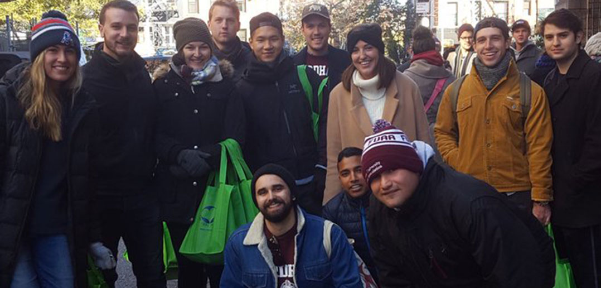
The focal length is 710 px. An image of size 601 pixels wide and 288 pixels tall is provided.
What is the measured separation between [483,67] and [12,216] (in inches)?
116

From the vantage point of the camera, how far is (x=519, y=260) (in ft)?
9.57

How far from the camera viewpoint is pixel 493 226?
2.90 meters

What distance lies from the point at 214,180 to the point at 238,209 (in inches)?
9.9

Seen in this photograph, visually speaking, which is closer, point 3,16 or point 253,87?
point 253,87

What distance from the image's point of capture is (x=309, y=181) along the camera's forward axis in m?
5.09

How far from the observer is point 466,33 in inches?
359

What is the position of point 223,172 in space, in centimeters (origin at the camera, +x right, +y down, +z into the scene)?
(-51, 19, 468)

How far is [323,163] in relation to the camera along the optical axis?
506 centimetres

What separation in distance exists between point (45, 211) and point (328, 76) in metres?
2.56

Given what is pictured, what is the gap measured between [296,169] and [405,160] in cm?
203

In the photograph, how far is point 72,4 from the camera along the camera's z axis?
26312 millimetres

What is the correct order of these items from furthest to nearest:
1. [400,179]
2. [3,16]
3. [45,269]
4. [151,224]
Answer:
[3,16]
[151,224]
[45,269]
[400,179]

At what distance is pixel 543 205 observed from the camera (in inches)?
173

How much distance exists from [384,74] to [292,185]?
1.03 m

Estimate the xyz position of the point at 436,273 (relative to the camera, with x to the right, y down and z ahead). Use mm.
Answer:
(616, 586, 3225)

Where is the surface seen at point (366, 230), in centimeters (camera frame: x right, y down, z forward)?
(44, 57, 472)

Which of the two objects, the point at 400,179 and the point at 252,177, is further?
the point at 252,177

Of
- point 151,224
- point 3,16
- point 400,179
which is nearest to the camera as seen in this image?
point 400,179

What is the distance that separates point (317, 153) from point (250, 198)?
665 mm

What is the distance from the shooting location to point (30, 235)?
3.85m

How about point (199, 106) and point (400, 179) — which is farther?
point (199, 106)

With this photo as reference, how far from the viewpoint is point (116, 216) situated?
462cm
